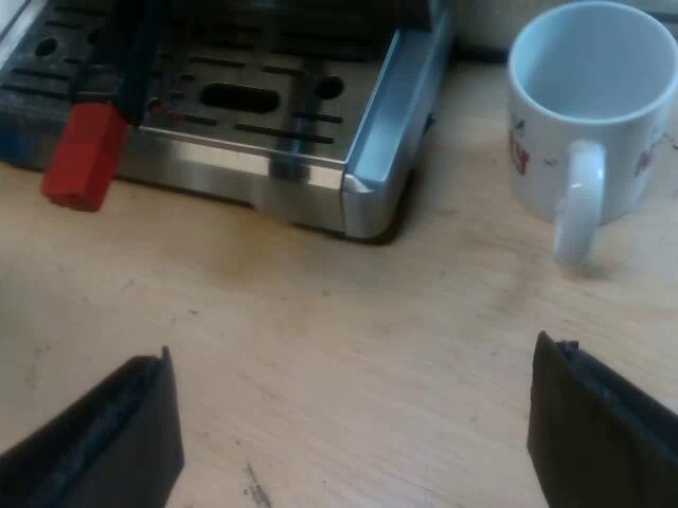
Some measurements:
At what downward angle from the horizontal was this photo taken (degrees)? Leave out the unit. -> 59
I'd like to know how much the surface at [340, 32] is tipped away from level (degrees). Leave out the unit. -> 5
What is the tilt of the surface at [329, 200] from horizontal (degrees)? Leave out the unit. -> 76
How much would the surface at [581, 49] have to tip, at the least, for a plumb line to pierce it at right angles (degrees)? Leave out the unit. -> 78
